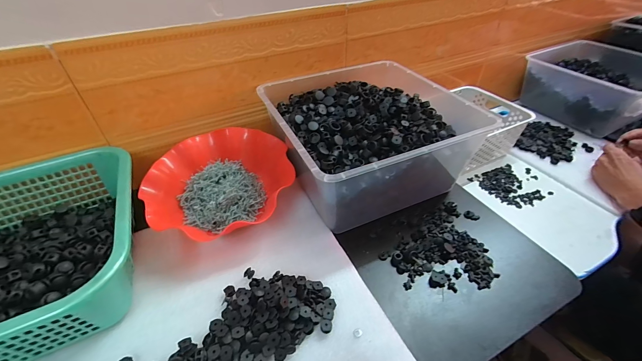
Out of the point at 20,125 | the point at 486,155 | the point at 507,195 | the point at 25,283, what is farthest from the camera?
the point at 486,155

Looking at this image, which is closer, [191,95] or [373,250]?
[373,250]

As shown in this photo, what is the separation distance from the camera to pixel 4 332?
26.6 centimetres

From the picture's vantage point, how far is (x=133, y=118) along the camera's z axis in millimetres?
477

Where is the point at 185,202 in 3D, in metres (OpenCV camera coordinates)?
(-0.222, 0.037, 0.478)

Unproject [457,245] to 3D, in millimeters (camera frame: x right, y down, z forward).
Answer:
(198, 95, 424)

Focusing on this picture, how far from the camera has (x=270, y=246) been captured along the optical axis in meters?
0.437

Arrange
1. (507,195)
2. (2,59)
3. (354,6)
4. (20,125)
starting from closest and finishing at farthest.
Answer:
(2,59)
(20,125)
(354,6)
(507,195)

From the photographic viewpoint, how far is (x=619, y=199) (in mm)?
621

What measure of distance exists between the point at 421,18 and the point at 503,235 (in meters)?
0.470

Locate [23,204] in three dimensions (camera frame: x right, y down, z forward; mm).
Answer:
(-466, 37, 459)

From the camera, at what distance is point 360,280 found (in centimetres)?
38.8

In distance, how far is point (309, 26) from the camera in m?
0.526

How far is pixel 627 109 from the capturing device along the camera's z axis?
76.4 centimetres

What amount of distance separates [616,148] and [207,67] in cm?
90.6

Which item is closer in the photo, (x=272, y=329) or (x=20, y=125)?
(x=272, y=329)

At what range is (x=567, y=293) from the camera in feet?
1.221

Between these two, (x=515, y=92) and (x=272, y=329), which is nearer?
(x=272, y=329)

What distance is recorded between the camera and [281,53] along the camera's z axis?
52.7 cm

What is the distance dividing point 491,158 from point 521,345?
26.26 inches

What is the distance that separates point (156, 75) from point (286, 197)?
0.923ft

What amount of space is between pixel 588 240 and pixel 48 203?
0.972 metres

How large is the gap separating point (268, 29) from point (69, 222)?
43.2cm
